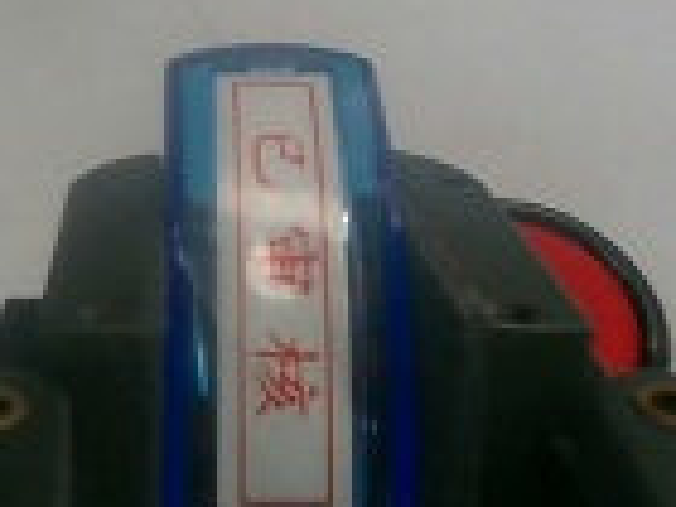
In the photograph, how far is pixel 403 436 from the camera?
88mm

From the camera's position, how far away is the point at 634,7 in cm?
32.5

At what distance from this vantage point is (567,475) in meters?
0.080

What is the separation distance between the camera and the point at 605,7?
32.4 cm

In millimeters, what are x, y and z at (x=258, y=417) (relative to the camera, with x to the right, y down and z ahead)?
(-7, 13, 84)

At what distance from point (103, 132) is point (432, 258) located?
21.2cm

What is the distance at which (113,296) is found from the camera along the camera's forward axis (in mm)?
78

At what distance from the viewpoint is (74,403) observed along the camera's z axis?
7.5 cm

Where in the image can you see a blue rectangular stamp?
[287,306]

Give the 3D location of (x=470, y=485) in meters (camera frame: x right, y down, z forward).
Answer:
(0.009, 0.017, 0.081)

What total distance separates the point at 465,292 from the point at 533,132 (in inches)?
8.71

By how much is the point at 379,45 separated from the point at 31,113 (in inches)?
4.04

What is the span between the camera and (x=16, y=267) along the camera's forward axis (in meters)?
0.258

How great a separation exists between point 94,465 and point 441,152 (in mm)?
222

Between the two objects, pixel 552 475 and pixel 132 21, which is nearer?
pixel 552 475

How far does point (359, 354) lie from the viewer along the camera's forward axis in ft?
0.284
